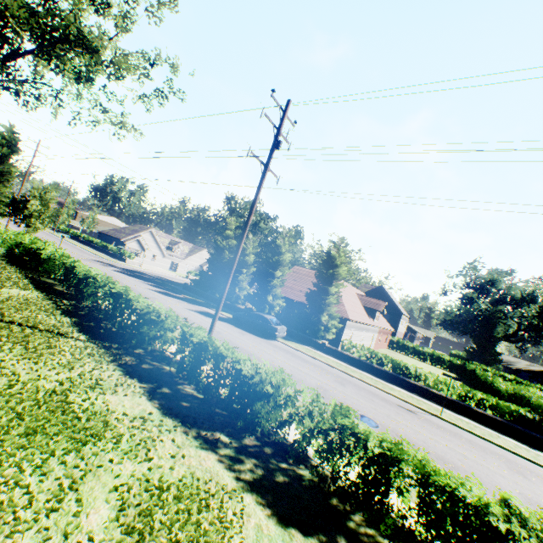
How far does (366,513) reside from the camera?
5617 millimetres

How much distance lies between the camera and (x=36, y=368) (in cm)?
743

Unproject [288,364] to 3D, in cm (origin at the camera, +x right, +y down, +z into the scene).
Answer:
(104, 558, 1630)

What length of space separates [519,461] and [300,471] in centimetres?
1322

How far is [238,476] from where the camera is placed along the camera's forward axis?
19.5 feet

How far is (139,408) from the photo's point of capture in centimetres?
717

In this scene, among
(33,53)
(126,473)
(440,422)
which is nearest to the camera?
(126,473)

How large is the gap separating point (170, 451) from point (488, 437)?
17.1 meters

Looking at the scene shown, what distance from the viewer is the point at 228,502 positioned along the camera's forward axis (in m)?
5.18

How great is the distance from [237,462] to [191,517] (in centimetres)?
188

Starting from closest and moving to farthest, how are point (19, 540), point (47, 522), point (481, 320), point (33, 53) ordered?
point (19, 540) < point (47, 522) < point (33, 53) < point (481, 320)

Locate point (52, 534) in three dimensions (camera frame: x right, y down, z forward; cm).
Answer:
(-301, 360, 373)

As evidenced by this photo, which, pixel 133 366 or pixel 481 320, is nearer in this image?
pixel 133 366

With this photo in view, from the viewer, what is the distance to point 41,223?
954 inches

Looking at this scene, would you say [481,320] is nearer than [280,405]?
No

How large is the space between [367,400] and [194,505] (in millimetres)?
11748

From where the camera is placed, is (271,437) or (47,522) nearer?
(47,522)

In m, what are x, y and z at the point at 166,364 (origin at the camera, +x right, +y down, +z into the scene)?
(-4.06, 3.60, 10.52)

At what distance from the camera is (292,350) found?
67.2ft

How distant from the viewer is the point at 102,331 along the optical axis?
1159 centimetres

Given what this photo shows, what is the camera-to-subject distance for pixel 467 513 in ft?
15.7

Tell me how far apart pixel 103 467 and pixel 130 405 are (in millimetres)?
2250

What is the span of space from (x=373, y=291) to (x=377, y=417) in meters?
47.1
